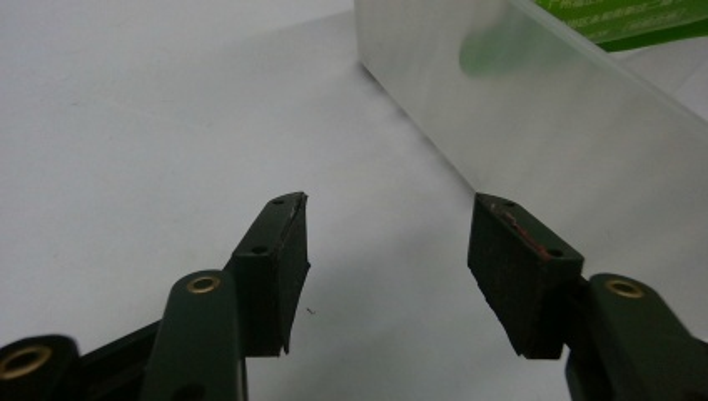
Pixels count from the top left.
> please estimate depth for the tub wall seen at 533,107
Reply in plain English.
Around 121 mm.
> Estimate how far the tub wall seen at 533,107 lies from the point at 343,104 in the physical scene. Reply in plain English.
approx 116 mm
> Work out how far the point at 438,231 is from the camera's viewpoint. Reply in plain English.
That's 168 mm.
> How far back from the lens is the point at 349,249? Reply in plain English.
I'd estimate 162 mm.
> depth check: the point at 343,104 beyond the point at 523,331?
Yes.
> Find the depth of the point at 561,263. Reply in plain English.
Somewhere near 69 mm.
